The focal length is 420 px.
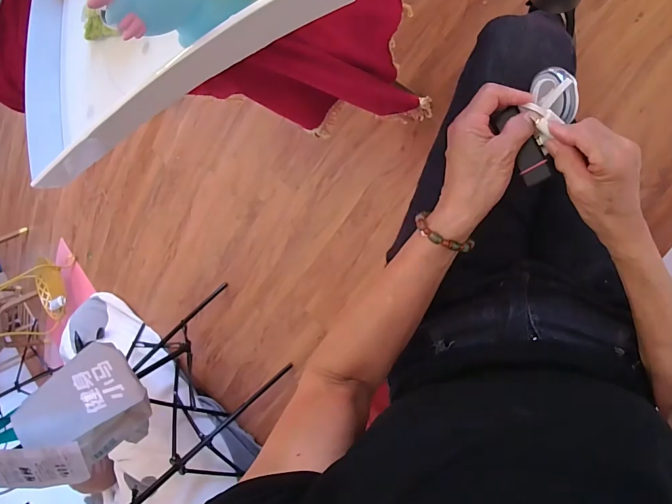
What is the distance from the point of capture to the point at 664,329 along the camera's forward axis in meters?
0.27

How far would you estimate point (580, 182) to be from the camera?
0.929 feet

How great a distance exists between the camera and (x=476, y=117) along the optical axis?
307 mm

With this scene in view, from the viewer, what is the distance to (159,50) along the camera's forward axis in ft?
0.97

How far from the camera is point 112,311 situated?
58.75 inches

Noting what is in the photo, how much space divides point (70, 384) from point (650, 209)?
1.50m

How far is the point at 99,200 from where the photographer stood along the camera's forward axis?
152.2cm

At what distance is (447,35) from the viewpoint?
0.89m

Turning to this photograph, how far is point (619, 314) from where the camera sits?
32.7cm

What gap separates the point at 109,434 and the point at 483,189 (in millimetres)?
990

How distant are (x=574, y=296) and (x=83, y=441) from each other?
102.0 centimetres

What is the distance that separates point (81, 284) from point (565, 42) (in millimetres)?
1977

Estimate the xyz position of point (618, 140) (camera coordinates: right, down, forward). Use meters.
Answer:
(0.213, -0.085, 0.256)

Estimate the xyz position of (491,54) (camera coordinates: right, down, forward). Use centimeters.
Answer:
(15.2, -20.4, 37.0)

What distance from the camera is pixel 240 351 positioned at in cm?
133.4

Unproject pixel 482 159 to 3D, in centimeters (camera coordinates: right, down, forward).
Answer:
(11.3, -7.3, 30.6)

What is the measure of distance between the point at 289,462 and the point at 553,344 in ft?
0.81

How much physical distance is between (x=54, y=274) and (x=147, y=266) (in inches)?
26.72
